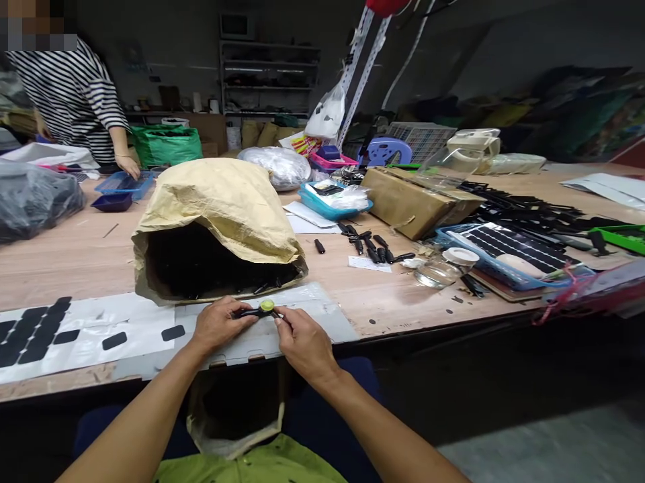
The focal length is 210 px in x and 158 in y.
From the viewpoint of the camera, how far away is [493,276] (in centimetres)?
69.7

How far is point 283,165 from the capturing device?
35.12 inches

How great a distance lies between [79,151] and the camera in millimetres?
727

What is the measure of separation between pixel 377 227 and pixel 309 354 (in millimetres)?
639

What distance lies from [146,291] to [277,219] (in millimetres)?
344

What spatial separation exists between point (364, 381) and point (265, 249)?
1.358ft

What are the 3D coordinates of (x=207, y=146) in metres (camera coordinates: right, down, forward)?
(-1.542, -1.762, 2.550)

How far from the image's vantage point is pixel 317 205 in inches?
32.17

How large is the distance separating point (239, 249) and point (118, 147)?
937 mm

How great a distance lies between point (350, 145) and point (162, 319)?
4.326m

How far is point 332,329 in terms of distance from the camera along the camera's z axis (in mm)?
443

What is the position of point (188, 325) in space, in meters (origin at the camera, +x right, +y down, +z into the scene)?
(-0.254, 0.222, 0.351)

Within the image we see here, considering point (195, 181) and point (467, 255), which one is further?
point (467, 255)

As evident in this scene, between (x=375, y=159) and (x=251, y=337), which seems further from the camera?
(x=375, y=159)

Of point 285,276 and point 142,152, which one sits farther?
point 142,152

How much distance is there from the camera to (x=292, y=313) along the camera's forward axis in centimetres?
36.1

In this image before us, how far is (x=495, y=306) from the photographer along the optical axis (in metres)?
0.638

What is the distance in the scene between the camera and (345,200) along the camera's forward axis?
31.71 inches

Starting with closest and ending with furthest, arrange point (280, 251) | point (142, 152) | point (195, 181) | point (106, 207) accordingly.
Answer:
point (195, 181) < point (280, 251) < point (106, 207) < point (142, 152)

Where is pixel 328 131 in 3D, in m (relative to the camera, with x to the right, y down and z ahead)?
(0.025, -0.767, 1.169)

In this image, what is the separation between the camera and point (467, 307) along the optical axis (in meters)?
0.604

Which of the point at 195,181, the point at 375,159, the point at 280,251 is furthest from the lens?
the point at 375,159

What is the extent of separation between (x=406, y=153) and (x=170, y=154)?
1639 mm
